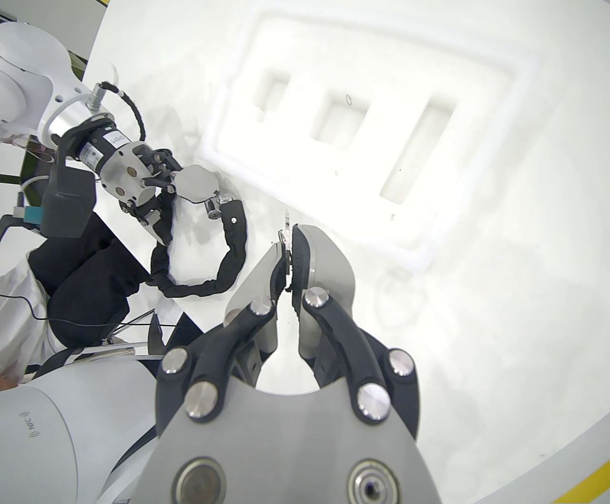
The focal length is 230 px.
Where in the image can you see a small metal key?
[287, 223]

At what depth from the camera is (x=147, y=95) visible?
38.6cm

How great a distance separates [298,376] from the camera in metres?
0.316

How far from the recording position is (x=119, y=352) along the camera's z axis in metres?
0.897

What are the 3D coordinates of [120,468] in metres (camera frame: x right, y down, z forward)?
(-0.269, 0.349, 0.318)

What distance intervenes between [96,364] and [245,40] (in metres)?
0.571

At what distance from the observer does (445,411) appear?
9.53 inches

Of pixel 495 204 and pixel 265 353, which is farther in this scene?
pixel 495 204

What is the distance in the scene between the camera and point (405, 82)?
0.661 ft

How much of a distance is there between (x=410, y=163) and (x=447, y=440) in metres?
0.313

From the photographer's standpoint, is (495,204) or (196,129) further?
(196,129)

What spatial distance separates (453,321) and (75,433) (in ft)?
1.679

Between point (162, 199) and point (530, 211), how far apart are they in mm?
470

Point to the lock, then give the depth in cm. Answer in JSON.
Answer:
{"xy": [224, 258], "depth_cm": 32.5}

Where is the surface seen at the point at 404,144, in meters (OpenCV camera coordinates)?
(0.102, -0.092, 0.207)

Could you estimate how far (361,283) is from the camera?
270mm

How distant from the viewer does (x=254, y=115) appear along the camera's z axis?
0.268m

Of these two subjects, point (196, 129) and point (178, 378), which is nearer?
point (178, 378)

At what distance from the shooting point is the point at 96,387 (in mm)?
358
